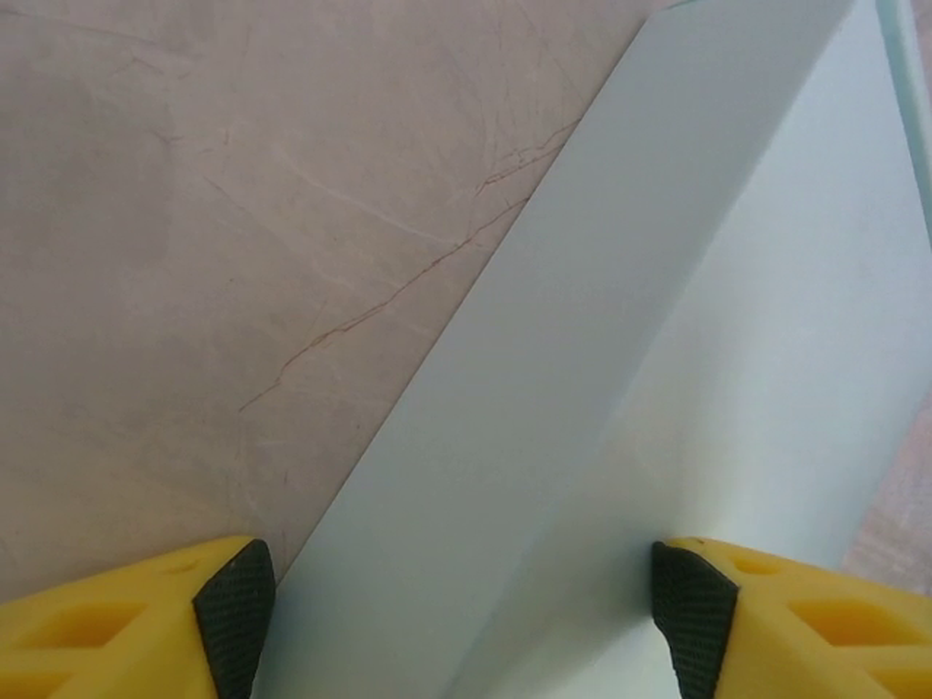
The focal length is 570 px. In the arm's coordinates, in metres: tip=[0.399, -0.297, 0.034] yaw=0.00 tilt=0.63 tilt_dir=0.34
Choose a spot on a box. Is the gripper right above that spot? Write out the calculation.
Box: at (612, 379)
Spot straight below the gripper: (462, 567)
Gap right in the image ~ 0.012 m
Gap up in the image ~ 0.034 m
Image right, in the arm's axes = (cos(yaw), sin(yaw)) = (cos(0.00), sin(0.00)) = (1.000, 0.000)
Image up, in the arm's axes = (-sin(yaw), cos(yaw)) = (0.000, 1.000)
Move = gap right * image right + gap up * image up = 0.012 * (1.000, 0.000) + 0.034 * (0.000, 1.000) = (0.012, 0.034) m
Goal = tip + move = (0.399, -0.297) + (0.012, 0.034) = (0.411, -0.263) m
Length of the move = sqrt(0.012**2 + 0.034**2) = 0.036 m
Lined up (within 0.02 m)? 0.036 >= 0.02, so no
